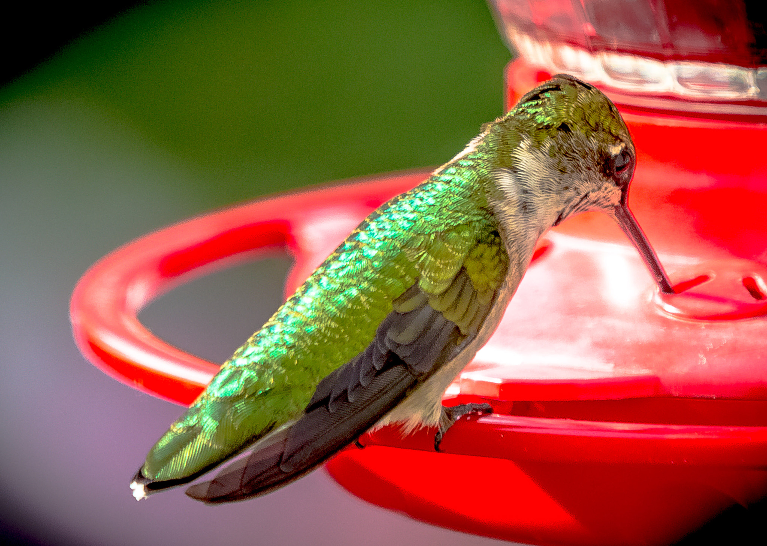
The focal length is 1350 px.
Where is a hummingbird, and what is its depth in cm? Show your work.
Pixel: (403, 301)
Edges: (134, 496), (617, 113)
Apparent size = sqrt((617 - 134)**2 + (496 - 113)**2) = 616 px
Physical size ~ 8.8 cm
Distance from the camera = focal length * physical size / apparent size = 1350 * 8.8 / 616 = 19.3 cm
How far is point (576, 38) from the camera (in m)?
0.221
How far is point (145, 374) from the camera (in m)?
0.186
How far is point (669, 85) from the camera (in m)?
0.208
